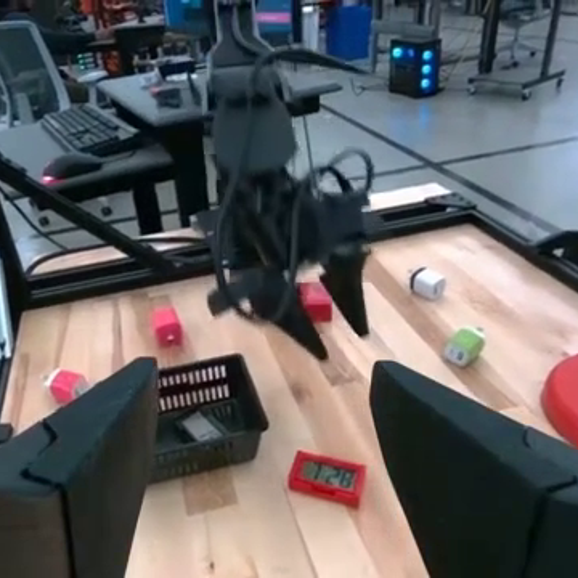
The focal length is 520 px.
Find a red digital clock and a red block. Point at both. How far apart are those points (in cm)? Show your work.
Red digital clock: pixel (329, 479), depth ≈ 45.7 cm
Red block: pixel (169, 331), depth ≈ 64.7 cm
Difference across the image ≈ 19.6 cm
Depth difference = 64.7 - 45.7 = 19.0 cm
Straight-line distance = √(difference across the image² + depth difference²) = √(19.6² + 19.0²) = 27.3 cm
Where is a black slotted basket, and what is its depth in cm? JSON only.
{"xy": [211, 382], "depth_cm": 55.1}
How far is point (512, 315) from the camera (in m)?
0.640
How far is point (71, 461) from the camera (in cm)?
6.4
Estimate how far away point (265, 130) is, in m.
0.386
